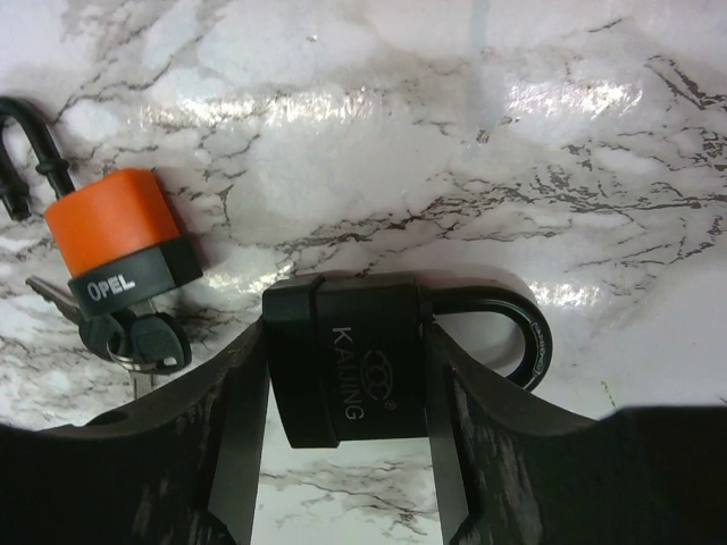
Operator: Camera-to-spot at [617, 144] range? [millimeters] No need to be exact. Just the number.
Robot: 130
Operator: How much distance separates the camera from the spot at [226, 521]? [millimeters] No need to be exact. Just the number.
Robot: 96
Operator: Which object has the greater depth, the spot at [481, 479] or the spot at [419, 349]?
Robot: spot at [419, 349]
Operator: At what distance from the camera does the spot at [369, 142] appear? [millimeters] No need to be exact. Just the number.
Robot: 142
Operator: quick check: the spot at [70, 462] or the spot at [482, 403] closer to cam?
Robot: spot at [70, 462]
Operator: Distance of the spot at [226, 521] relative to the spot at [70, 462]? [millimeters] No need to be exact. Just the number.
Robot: 59
